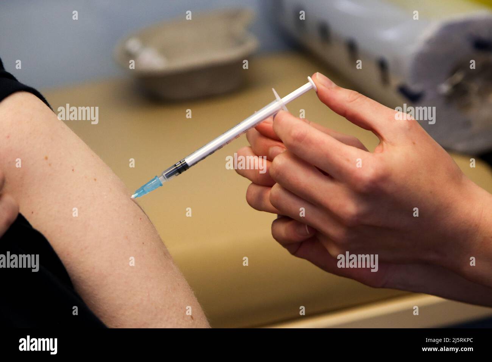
The scene depth at the syringe barrel is 43.4 centimetres.
The syringe at (224, 139) measures 0.6 centimetres across.
The syringe barrel has a width of 0.6 centimetres.
